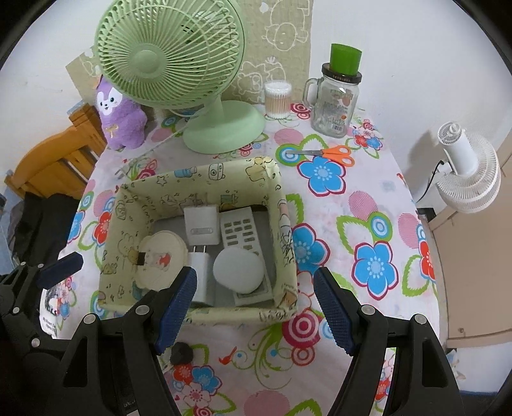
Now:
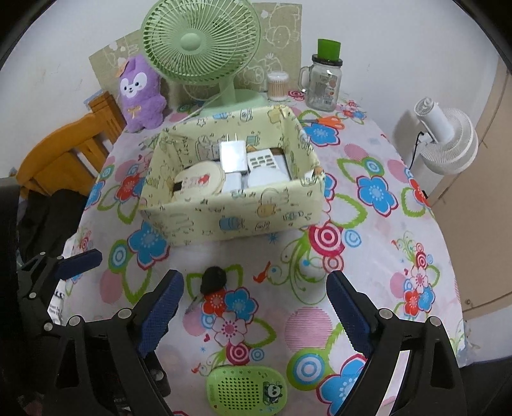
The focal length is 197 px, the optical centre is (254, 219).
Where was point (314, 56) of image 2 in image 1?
[324, 66]
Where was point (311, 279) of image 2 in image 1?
[277, 368]
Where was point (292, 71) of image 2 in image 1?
[298, 79]
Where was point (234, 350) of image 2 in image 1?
[199, 410]
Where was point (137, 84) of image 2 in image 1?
[112, 99]
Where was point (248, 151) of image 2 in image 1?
[223, 210]
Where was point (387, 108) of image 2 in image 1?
[406, 126]
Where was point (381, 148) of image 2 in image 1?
[395, 196]
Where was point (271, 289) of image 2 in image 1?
[235, 371]
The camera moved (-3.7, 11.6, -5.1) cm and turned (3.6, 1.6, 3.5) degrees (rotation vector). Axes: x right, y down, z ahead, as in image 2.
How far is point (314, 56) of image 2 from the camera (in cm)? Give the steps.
Same point in image 1: (324, 66)
Lens distortion: too large to triangulate
Depth by eye ≈ 31.2 cm
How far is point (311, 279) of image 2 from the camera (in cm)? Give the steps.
Same point in image 1: (277, 368)
Lens distortion: too large to triangulate
Depth by eye ≈ 22.6 cm
